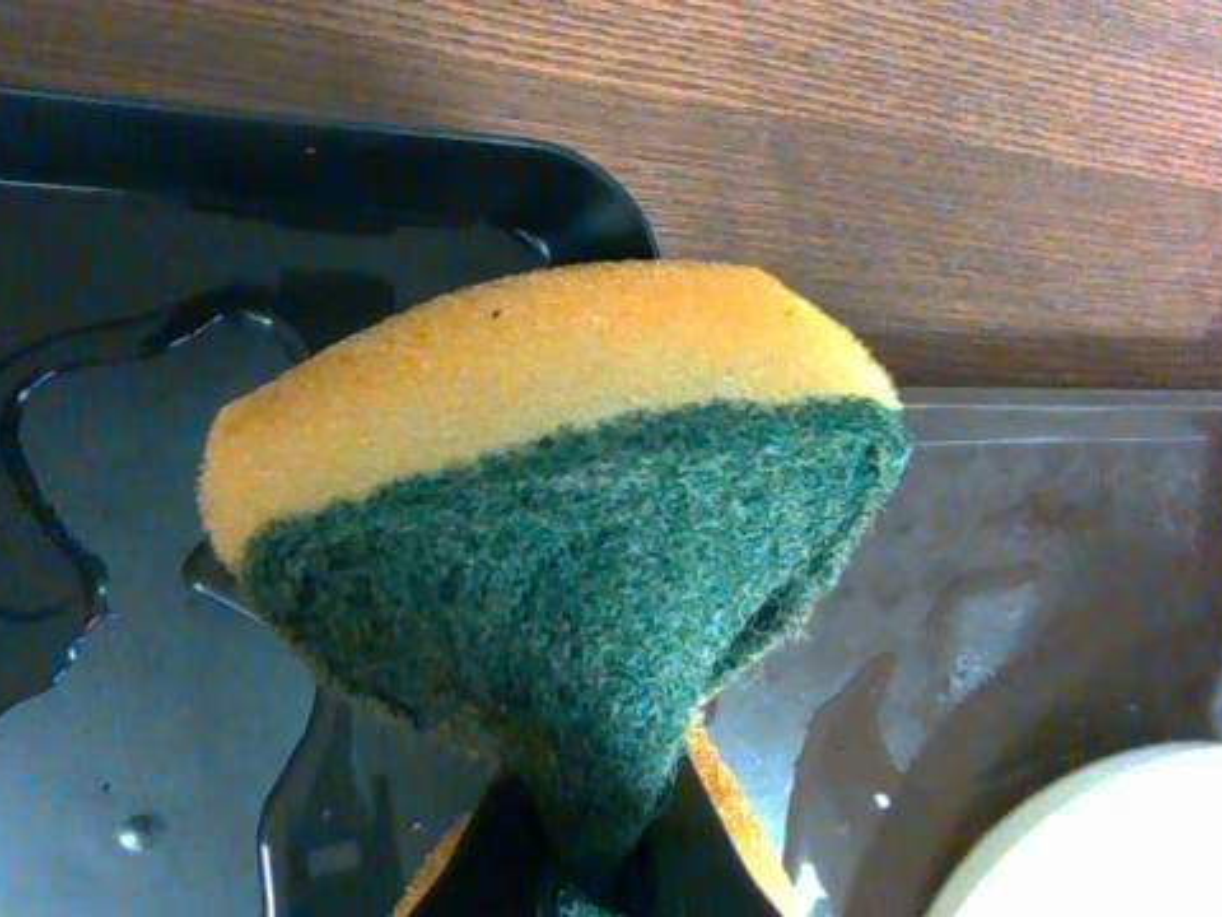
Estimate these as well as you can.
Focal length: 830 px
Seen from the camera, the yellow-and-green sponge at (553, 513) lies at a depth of 7 centimetres.
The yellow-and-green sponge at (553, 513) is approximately 5 centimetres in width.
